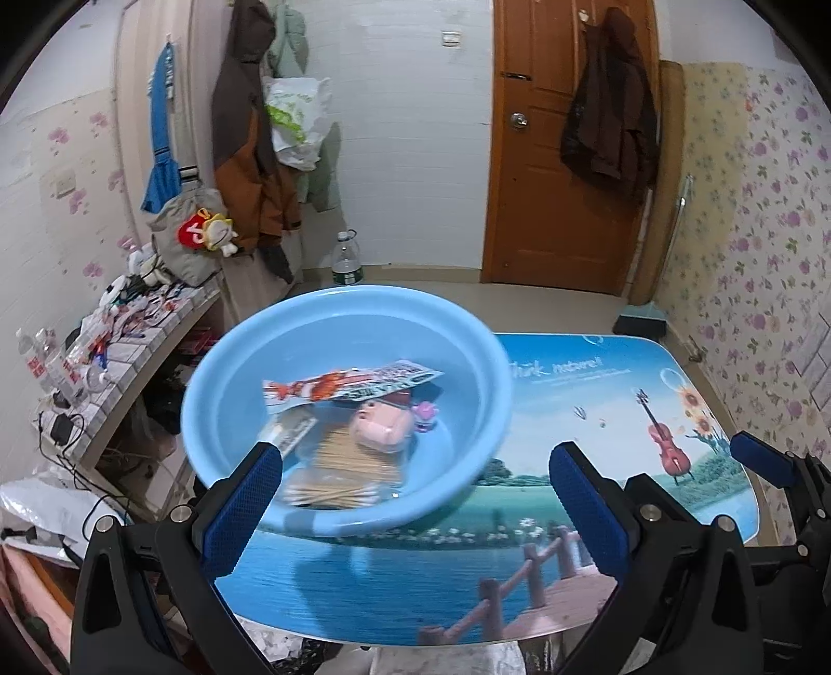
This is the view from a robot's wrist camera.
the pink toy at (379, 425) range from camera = 23.2 cm.
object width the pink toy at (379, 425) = 4.6 cm.
